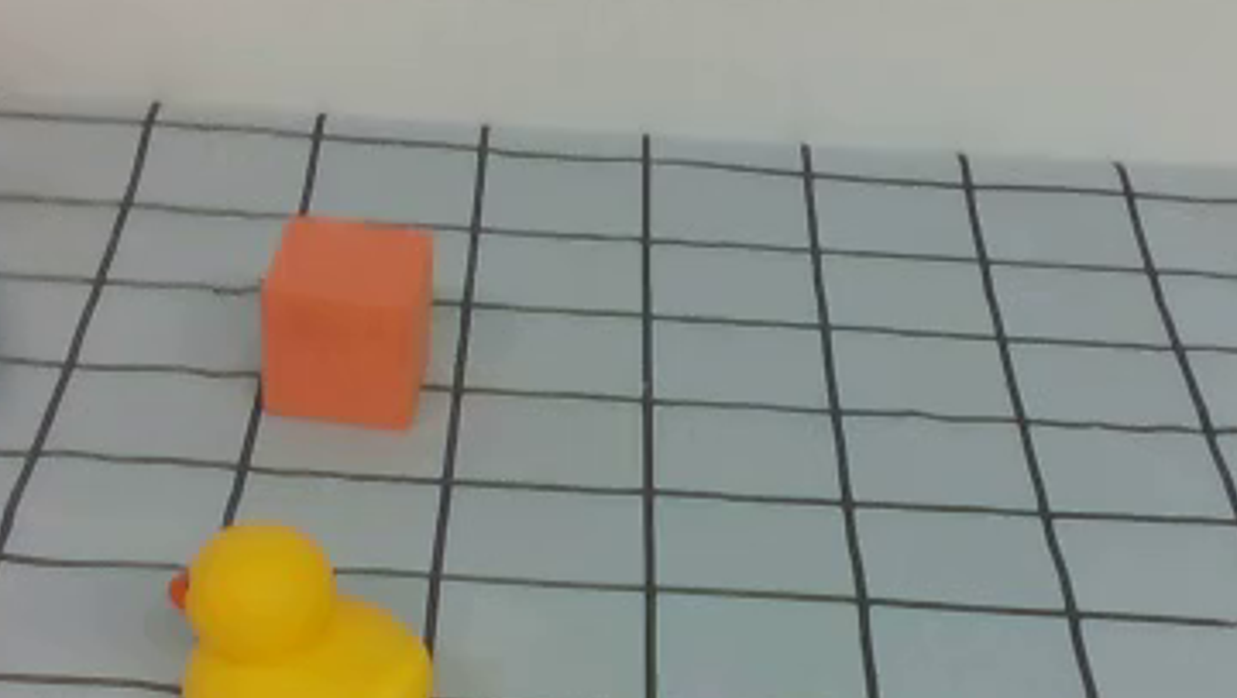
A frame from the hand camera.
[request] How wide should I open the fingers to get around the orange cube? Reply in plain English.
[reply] I'd estimate 3.8 centimetres.
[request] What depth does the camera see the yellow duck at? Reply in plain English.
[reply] Somewhere near 40.4 centimetres.
